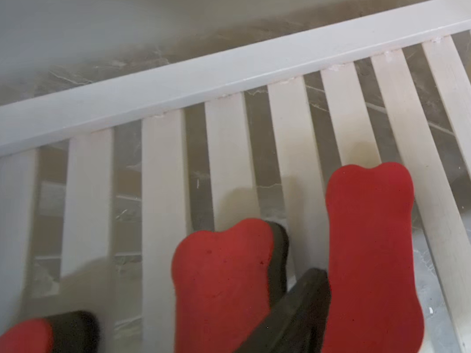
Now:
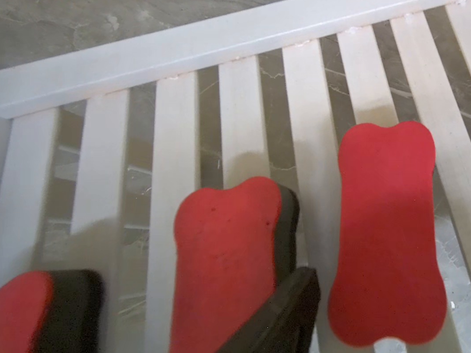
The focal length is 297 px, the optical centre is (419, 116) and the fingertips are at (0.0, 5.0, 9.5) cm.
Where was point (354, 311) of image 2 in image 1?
[343, 339]
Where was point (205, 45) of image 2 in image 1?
[191, 85]
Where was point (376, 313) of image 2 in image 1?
[362, 340]
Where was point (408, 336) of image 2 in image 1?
out of view
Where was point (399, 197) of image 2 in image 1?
[382, 235]
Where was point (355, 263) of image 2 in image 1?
[342, 296]
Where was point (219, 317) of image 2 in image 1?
[220, 351]
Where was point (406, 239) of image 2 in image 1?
[388, 271]
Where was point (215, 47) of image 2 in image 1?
[201, 87]
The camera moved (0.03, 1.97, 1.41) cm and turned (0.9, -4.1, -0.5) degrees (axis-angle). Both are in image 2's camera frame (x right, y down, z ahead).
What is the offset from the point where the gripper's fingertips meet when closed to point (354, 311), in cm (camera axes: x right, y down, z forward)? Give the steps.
Same point in image 1: (343, 339)
Lens distortion: small, but non-square pixels can throw off triangulation
Depth ≈ 9.8 cm
Right of the camera ≈ -2.1 cm
Down from the camera ≈ 6.0 cm
From the fingertips = (right, down, depth) - fingertips = (-2.1, 6.0, 9.8) - (0.0, 5.0, 9.5) = (-2.1, 1.0, 0.3) cm
Between the fingers? maybe
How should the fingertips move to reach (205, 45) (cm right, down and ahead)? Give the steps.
Same point in image 1: (191, 85)
Lens distortion: small
Without the rotation = (191, 85) rotated by (-0.9, 4.1, 0.5) degrees = (224, 89)
Disparity in y = 89 - 45 = 44 px
Pixels from centre = 89 - 116 = -27 px
Depth = (focal length * move down - pixels from centre * move ahead) / disparity = (297 * 1.97 - (-27) * 1.41) / 44 = (585.09 - (-38.07)) / 44 = 623.16 / 44 = 14.2 cm
Right of the camera ≈ -10.3 cm
Down from the camera ≈ -3.2 cm
From the fingertips = (right, down, depth) - fingertips = (-10.3, -3.2, 14.2) - (0.0, 5.0, 9.5) = (-10.3, -8.2, 4.7) cm
Between the fingers? no
